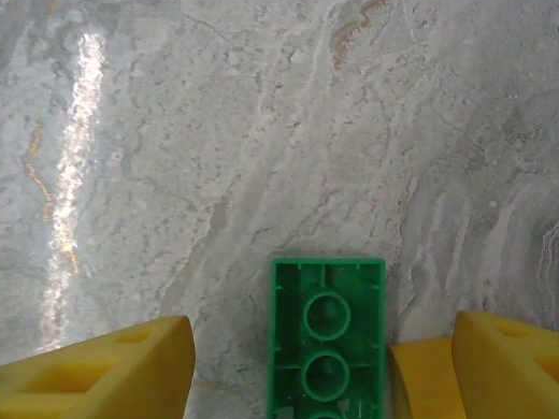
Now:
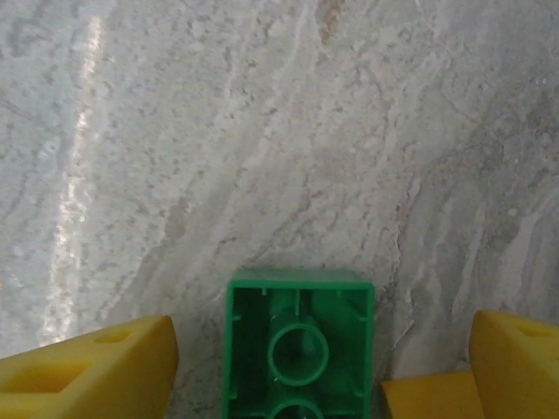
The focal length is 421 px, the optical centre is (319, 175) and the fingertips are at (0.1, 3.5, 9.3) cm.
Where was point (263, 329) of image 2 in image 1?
[294, 301]
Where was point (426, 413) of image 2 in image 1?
[427, 366]
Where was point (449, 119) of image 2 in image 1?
[440, 129]
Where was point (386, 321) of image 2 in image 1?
[392, 295]
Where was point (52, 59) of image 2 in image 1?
[115, 84]
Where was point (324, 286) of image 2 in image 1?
[345, 262]
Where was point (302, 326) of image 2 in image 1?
[329, 293]
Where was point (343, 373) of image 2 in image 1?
[359, 336]
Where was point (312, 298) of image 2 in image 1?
[333, 275]
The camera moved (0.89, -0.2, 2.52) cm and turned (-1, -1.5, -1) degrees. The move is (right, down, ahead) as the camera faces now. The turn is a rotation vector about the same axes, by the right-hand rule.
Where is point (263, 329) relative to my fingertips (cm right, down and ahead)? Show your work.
Same point in image 1: (294, 301)
Lens distortion: small
With the camera's turn undone = (294, 301) rotated by (1, 1.5, 1) degrees = (303, 293)
Parallax in x = 303 − 263 = 40 px
Pixels from centre = 303 − 319 = -16 px
Depth = (focal length × move right − pixels from centre × move ahead) / parallax = (421 × 0.89 − (-16) × 2.52) / 40 = (374.69 − (-40.32)) / 40 = 415.01 / 40 = 10.4 cm
Right of the camera = (x − centre x) × depth / focal length = (263 − 319) × 10.4 / 421 = -1.4 cm
Down from the camera = (y − centre y) × depth / focal length = (329 − 175) × 10.4 / 421 = 3.8 cm
From the fingertips = (right, down, depth) − fingertips = (-1.4, 3.8, 10.4) − (0.1, 3.5, 9.3) = (-1.5, 0.3, 1.1) cm
Would closing now pinch that exact spot? maybe
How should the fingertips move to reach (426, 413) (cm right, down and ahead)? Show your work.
Same point in image 1: (427, 366)
Lens distortion: small
With the camera's turn undone = (427, 366) rotated by (1, 1.5, 1) degrees = (435, 360)
Parallax in y = 360 − 413 = -53 px
Pixels from centre = 360 − 175 = 185 px
Depth = (focal length × move down − pixels from centre × move ahead) / parallax = (421 × (-0.2) − 185 × 2.52) / (-53) = (-84.2 − 466.2) / (-53) = -550.4 / (-53) = 10.4 cm
Right of the camera = (x − centre x) × depth / focal length = (426 − 319) × 10.4 / 421 = 2.6 cm
Down from the camera = (y − centre y) × depth / focal length = (413 − 175) × 10.4 / 421 = 5.9 cm
From the fingertips = (right, down, depth) − fingertips = (2.6, 5.9, 10.4) − (0.1, 3.5, 9.3) = (2.5, 2.4, 1.1) cm
Would closing now pinch that exact spot? no
